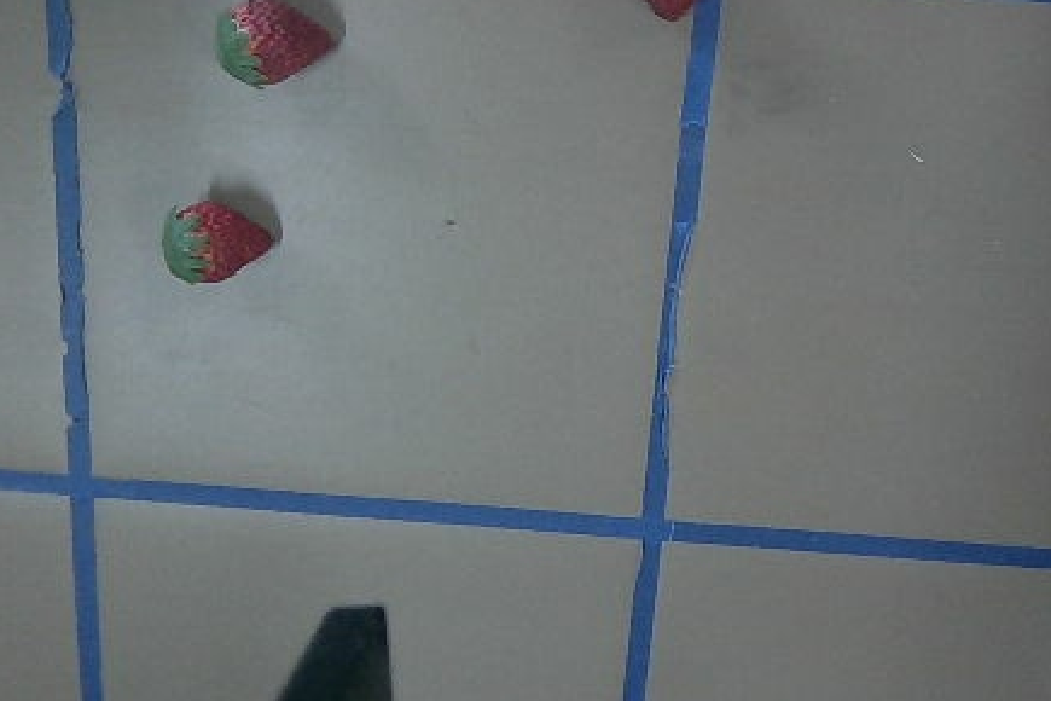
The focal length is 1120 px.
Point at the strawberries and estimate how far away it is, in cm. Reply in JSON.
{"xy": [276, 39], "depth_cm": 39.6}
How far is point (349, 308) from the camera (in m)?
0.452
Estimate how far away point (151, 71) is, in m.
0.427
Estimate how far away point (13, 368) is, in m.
0.458
